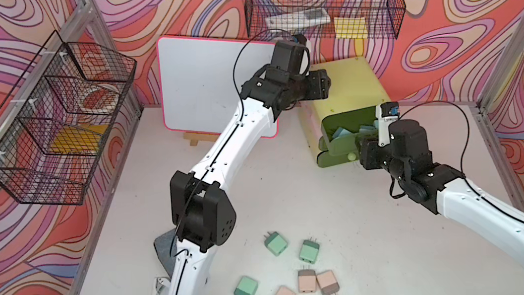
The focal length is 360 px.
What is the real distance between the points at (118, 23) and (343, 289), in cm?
92.6
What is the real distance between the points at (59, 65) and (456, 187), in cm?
85.6
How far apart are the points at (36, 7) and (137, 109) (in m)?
0.479
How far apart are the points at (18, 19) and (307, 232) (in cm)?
78.8
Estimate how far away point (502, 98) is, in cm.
116.4
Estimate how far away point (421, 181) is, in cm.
62.7
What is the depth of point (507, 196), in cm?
101.3
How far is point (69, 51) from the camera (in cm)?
83.8
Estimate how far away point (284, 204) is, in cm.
99.6
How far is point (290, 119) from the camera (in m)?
1.176
